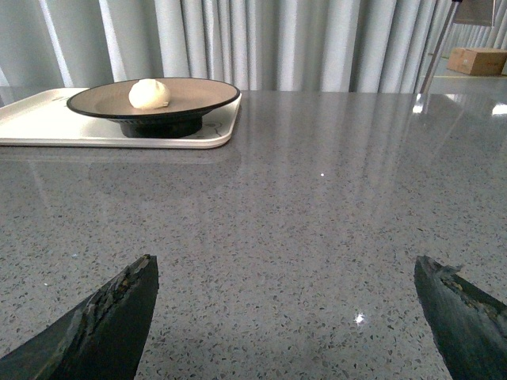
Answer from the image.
Input: State the lateral offset of the plate located at (196, 96) with respect to the gripper tips.
Output: 99 millimetres left
Input: Guess how far the plate located at (196, 96) is from the lens.
Output: 491 millimetres
